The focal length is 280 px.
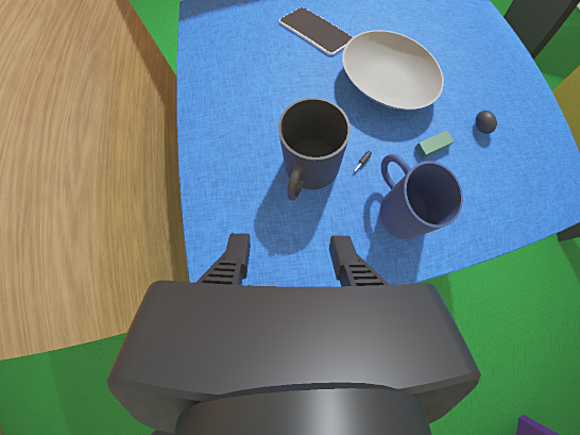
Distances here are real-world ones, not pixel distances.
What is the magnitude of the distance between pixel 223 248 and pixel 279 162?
0.155 meters

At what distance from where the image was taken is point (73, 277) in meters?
0.286

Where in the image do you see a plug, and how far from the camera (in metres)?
(363, 160), 0.411 metres

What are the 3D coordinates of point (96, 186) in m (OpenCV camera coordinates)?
(-0.302, -0.047, 0.367)

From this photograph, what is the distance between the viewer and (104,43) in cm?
39.4

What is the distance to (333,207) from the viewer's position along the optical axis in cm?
40.9

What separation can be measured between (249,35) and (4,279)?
0.573 m

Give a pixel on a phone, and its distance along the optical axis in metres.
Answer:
(317, 31), 0.471 metres

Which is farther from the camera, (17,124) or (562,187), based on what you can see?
(562,187)

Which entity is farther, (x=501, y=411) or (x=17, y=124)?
(x=501, y=411)

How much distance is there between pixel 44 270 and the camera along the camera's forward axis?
9.24 inches

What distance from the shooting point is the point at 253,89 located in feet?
1.500

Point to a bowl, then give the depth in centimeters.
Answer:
[393,69], 45.0 centimeters

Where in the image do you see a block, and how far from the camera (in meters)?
[433, 145], 0.401 meters

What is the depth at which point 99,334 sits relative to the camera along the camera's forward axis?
1.011 ft

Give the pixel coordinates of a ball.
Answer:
(485,121)

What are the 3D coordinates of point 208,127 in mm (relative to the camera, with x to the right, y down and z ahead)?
(-136, -153, 446)

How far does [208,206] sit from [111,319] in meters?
0.234

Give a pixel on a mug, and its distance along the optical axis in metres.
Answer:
(312,138), 0.426 metres

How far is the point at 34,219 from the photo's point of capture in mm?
231

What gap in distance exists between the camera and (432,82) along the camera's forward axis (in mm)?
415

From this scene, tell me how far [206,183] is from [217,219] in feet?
0.202

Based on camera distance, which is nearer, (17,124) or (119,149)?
(17,124)
